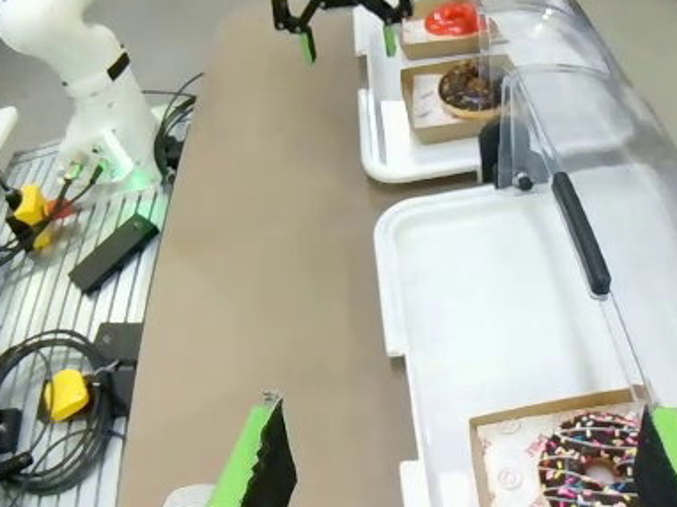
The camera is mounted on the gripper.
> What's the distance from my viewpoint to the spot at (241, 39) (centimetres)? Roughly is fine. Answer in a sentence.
Measured from the camera, the spot at (241, 39) is 102cm away.
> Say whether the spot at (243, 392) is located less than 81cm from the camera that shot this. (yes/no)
Yes
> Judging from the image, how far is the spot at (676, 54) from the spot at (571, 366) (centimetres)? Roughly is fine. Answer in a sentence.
Measured point to point, the spot at (676, 54) and the spot at (571, 366) are 224cm apart.
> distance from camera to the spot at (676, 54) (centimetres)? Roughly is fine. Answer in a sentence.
Seen from the camera, the spot at (676, 54) lies at a depth of 222cm.
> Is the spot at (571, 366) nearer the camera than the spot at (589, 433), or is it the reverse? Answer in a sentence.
Depth-wise, of the spot at (571, 366) and the spot at (589, 433), the nearer is the spot at (589, 433).
